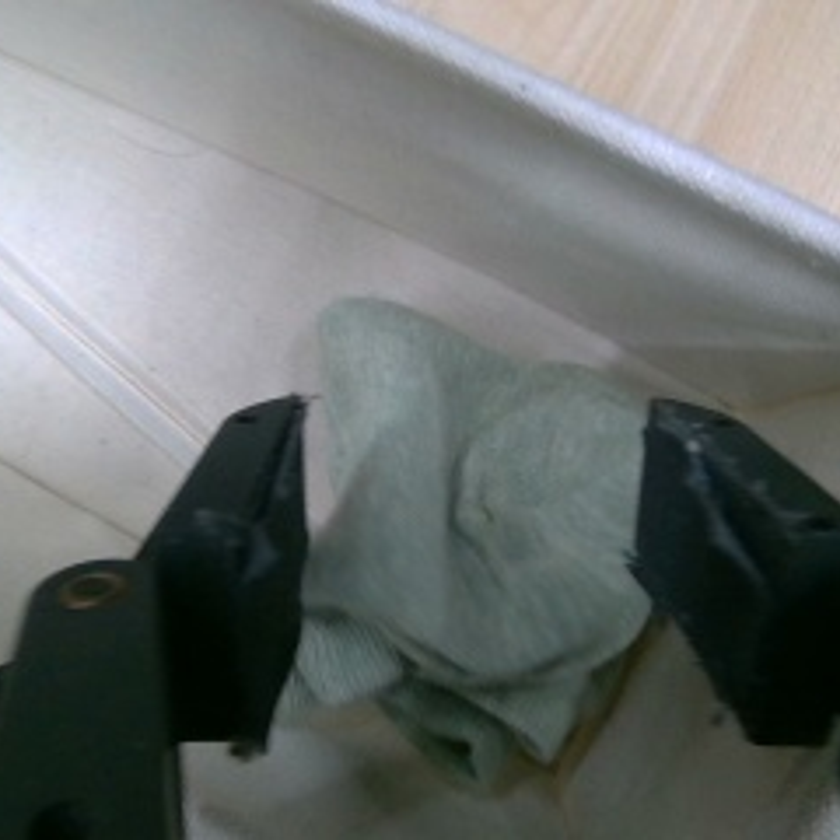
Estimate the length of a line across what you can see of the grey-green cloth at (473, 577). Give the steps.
Real size ≈ 9.8 cm
Opposite edges: (455, 776), (495, 355)
Size in the image = √((495 - 455)² + (776 - 355)²) = 423 px
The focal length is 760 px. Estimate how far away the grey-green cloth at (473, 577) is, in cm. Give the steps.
Depth = focal length × real size / size in the image = 760 × 9.8 / 423 = 17.6 cm
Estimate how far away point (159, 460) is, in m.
0.19
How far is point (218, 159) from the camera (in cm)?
19.6
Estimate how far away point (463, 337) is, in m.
0.19
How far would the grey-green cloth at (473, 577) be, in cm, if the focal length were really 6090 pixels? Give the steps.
Depth = focal length × real size / size in the image = 6090 × 9.8 / 423 = 141.1 cm
